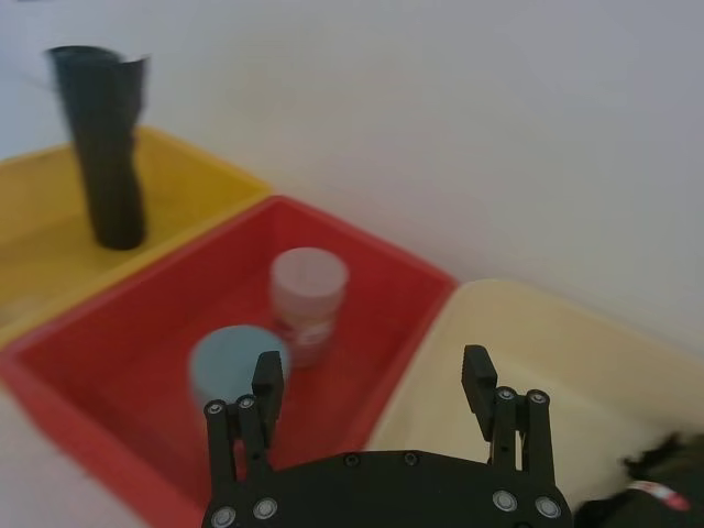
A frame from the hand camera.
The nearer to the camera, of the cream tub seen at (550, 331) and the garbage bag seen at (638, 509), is the garbage bag.
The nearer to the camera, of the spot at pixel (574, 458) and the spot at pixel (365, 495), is the spot at pixel (365, 495).
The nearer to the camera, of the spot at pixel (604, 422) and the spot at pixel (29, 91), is the spot at pixel (604, 422).
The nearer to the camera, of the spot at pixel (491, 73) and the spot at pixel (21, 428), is the spot at pixel (21, 428).
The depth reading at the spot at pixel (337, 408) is 32.3 cm.
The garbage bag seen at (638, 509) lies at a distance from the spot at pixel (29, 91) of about 78.4 cm.
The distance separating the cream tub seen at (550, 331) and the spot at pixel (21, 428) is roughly 37.6 cm.
